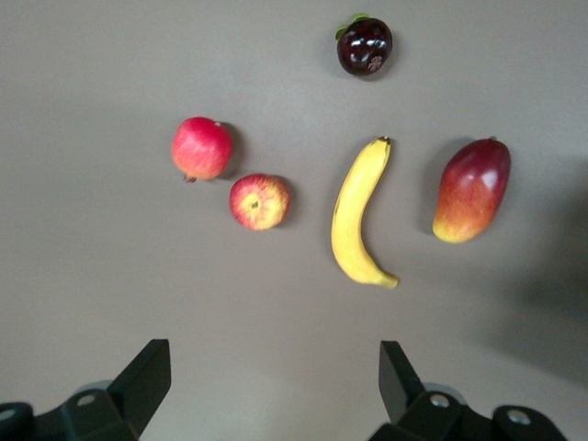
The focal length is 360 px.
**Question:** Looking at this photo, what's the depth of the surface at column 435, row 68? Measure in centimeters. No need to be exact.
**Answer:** Looks like 41 cm.

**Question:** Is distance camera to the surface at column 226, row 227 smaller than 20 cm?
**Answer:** No.

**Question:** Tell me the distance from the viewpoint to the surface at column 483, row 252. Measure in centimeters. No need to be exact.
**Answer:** Depth: 44 cm.

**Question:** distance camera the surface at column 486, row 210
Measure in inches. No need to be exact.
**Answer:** 15 in.

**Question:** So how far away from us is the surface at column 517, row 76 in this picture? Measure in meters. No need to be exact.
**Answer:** Approximately 0.39 m.

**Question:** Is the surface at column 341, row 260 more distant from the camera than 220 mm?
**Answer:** Yes.

